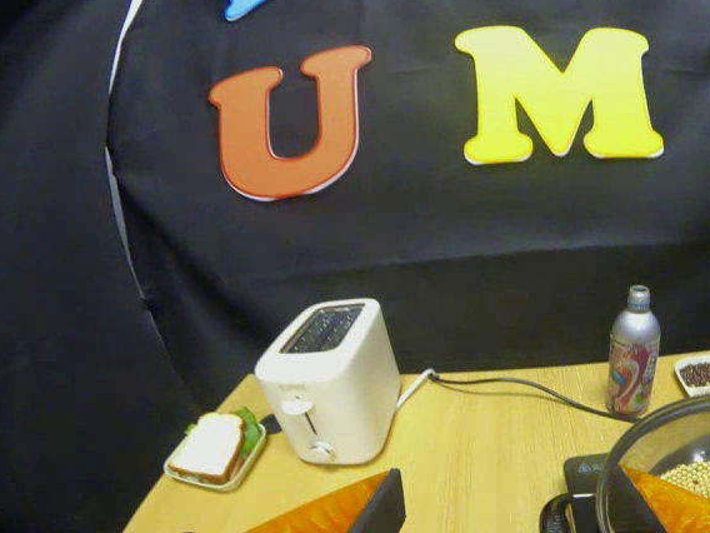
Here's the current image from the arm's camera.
- From where the camera stands, is the spot at 535,385 or the spot at 365,26 closer?
- The spot at 535,385.
- Let me know the depth of the spot at 184,393.
- 740 millimetres.
- Is the camera closer to the spot at 249,223 than to the spot at 491,79?
- No.
- Kindly provide the distance between the spot at 373,184 and the spot at 249,223.
- 245 millimetres.
